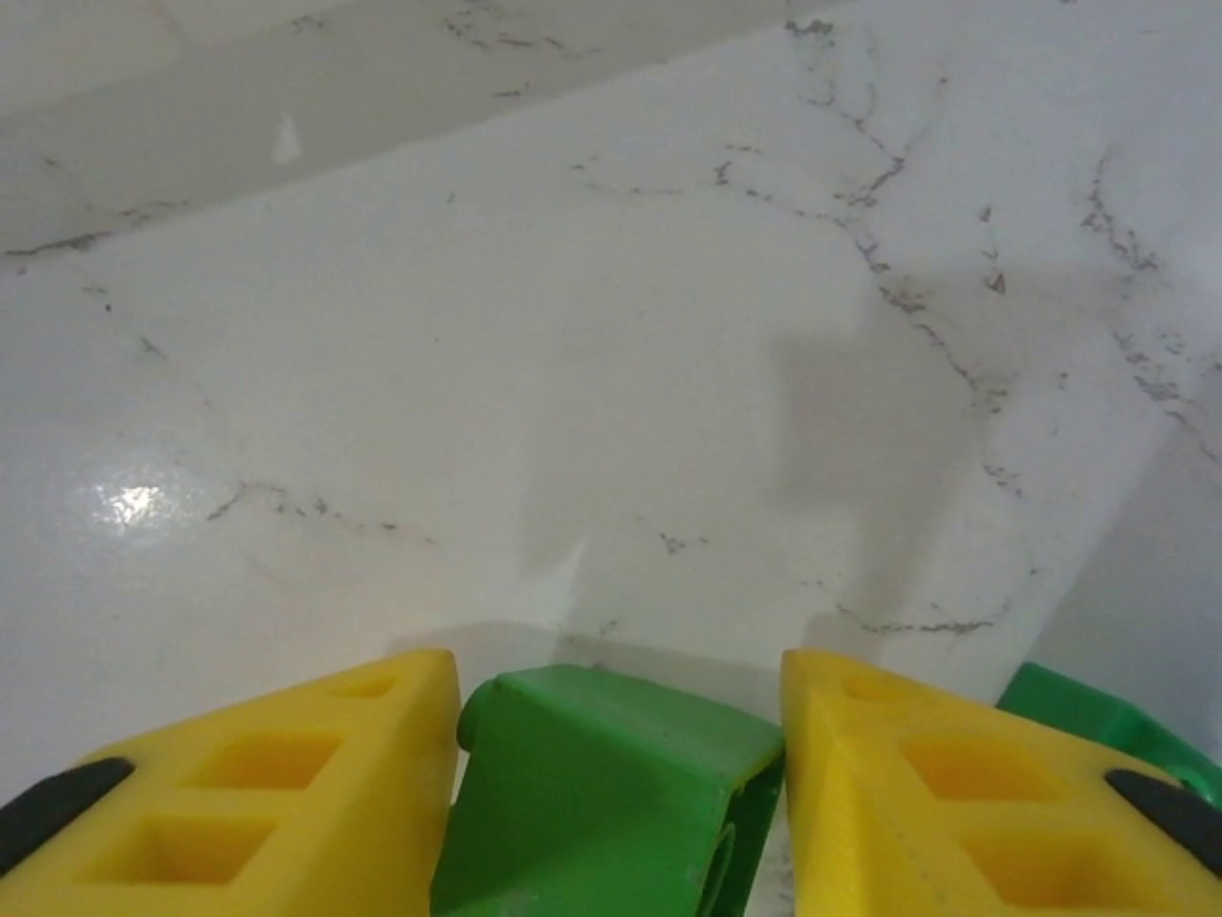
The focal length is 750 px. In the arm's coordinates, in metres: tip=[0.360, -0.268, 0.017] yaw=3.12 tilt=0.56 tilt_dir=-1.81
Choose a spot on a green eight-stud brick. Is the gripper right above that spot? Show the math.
Green eight-stud brick: pixel (608, 793)
Where the gripper would land: (615, 688)
Offset right in the image ≈ -0.003 m
Offset up in the image ≈ -0.006 m
Image right, in the arm's axes = (cos(yaw), sin(yaw)) = (cos(3.12), sin(3.12)) = (-1.000, 0.022)
Image up, in the arm's axes = (-sin(yaw), cos(yaw)) = (-0.022, -1.000)
Move = offset right · image right + offset up · image up = -0.003 · (-1.000, 0.022) + (-0.006) · (-0.022, -1.000) = (0.003, 0.006) m
Target = tip + move = (0.360, -0.268) + (0.003, 0.006) = (0.363, -0.262) m
Length of the move = √(0.003² + 0.006²) = 0.007 m
Lined up (within 0.02 m)? 0.007 < 0.02, so yes
